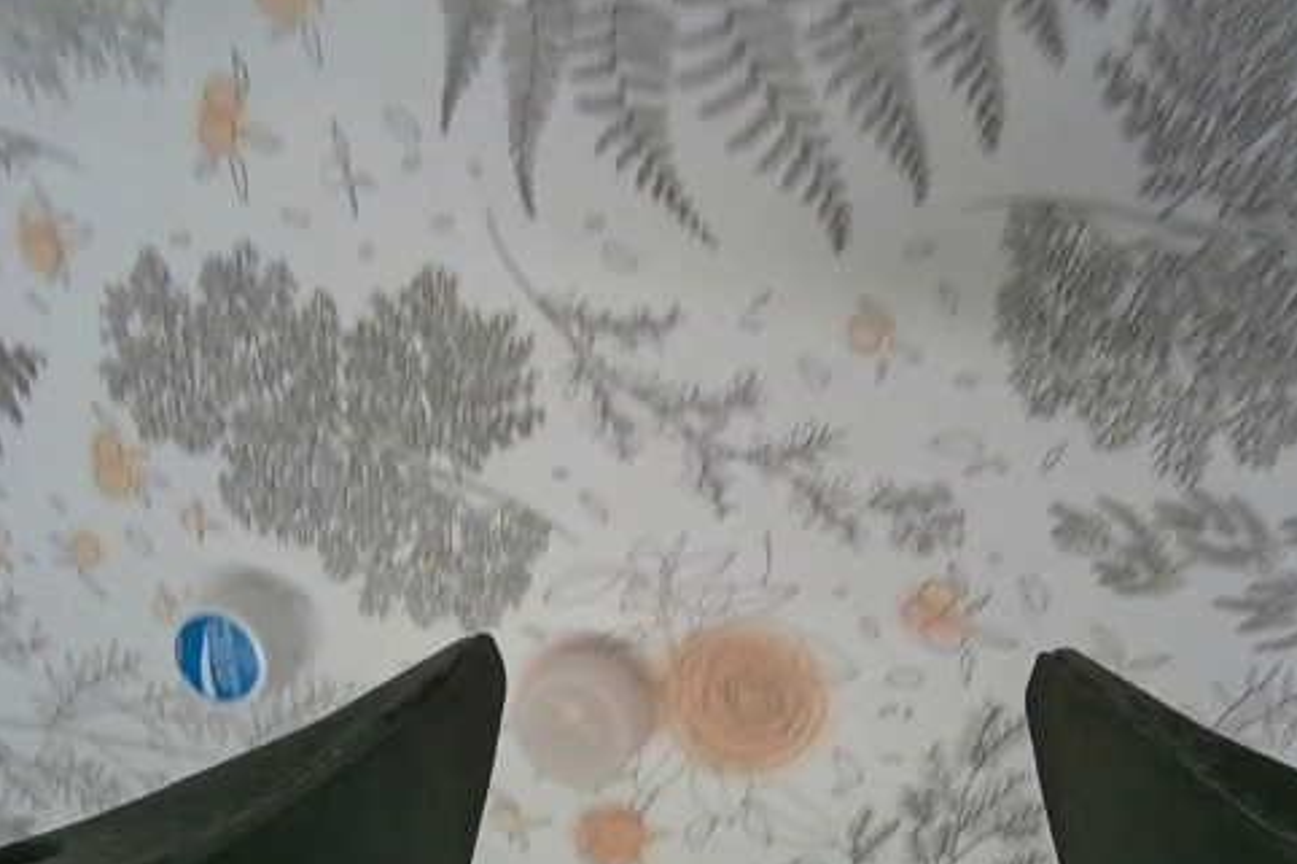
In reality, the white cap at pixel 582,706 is 4.0 cm wide.
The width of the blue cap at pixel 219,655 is 2.5 cm.
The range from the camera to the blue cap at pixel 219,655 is 27.0 cm.
